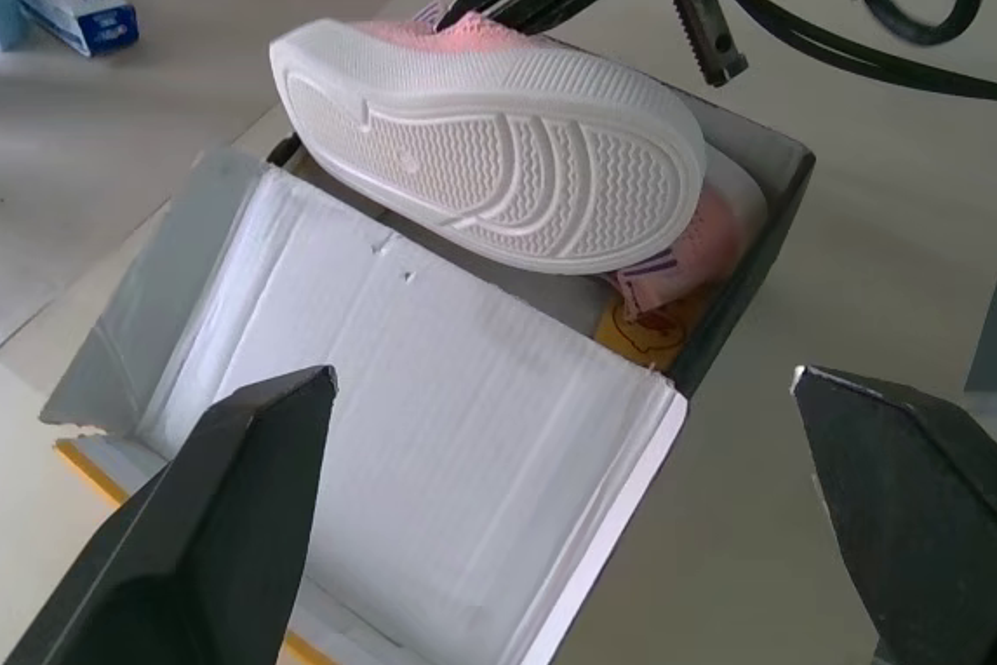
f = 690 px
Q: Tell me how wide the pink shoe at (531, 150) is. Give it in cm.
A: 6.7 centimeters
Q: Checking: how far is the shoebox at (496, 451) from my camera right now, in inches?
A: 8.5 inches
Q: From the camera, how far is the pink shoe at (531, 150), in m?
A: 0.195 meters
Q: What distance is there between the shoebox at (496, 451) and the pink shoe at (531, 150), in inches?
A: 3.6 inches
